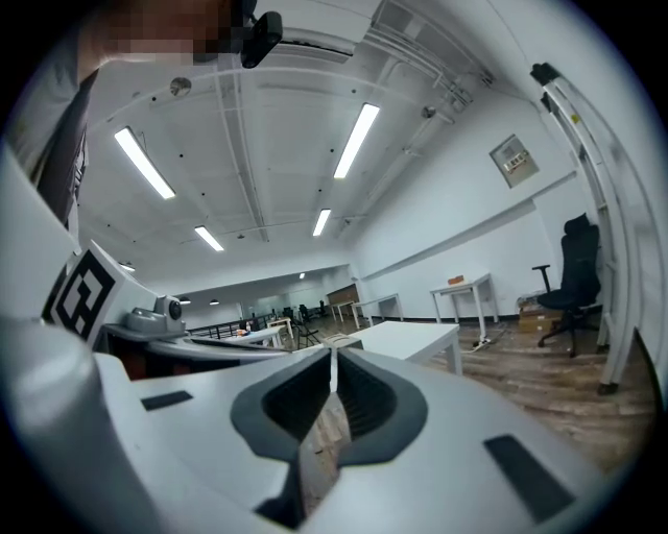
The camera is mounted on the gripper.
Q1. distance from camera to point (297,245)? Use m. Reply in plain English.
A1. From the viewpoint of this photo, point (297,245) is 5.10 m away.

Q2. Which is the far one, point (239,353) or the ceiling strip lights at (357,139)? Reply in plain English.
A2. When point (239,353) and the ceiling strip lights at (357,139) are compared by camera distance, the farther is the ceiling strip lights at (357,139).

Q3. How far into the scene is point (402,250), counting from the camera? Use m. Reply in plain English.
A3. The distance from the camera to point (402,250) is 3.32 m.

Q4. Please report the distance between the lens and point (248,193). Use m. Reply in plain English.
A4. Point (248,193) sits 2.81 m from the camera.

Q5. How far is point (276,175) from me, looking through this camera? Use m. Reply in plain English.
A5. The camera sees point (276,175) at a depth of 2.59 m.

